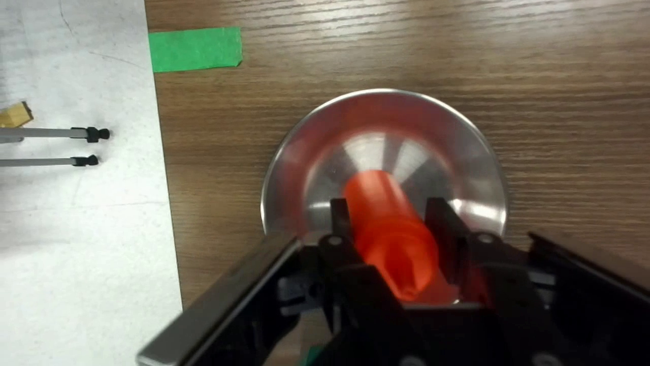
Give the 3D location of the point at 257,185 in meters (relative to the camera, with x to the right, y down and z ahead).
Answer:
(-0.047, 0.001, 0.254)

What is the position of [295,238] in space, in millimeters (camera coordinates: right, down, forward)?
(-11, 19, 127)

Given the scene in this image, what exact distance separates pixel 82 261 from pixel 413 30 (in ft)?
3.871

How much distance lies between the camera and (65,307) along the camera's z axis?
43.93 inches

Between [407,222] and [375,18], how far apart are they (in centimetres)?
14.1

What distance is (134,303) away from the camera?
1082 millimetres

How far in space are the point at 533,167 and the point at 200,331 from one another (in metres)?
0.217

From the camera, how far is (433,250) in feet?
0.468

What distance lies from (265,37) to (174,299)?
1.011 meters

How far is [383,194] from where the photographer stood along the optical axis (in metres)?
0.173

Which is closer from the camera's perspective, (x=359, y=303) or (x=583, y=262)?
(x=359, y=303)

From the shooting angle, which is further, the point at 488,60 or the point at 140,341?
the point at 140,341

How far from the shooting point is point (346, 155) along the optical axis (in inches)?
9.21

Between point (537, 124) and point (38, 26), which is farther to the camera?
point (38, 26)

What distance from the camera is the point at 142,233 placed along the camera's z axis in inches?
40.49

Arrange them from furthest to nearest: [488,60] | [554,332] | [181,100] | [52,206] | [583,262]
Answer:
[52,206] > [181,100] > [488,60] > [583,262] > [554,332]

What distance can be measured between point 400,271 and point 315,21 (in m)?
0.166

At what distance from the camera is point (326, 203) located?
24.2 centimetres

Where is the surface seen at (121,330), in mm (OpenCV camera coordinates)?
(-608, 436, 1108)

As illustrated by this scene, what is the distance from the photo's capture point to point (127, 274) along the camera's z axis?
3.492 ft

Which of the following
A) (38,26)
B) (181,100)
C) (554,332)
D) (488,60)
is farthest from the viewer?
(38,26)

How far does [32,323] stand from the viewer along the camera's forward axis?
114.3cm

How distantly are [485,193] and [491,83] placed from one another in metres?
0.067
